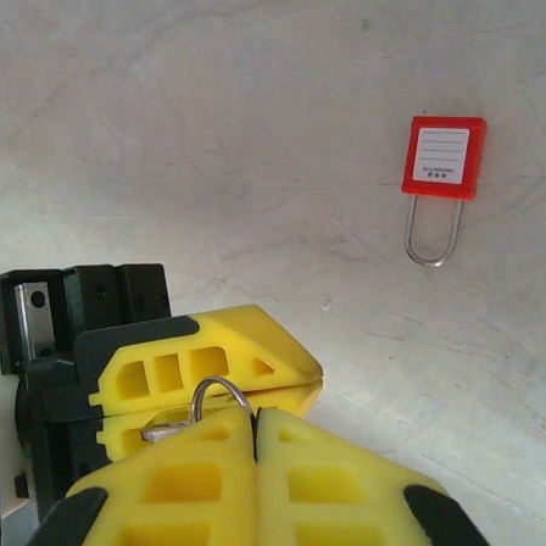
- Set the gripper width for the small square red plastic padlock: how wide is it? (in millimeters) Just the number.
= 40
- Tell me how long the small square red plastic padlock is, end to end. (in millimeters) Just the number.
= 89
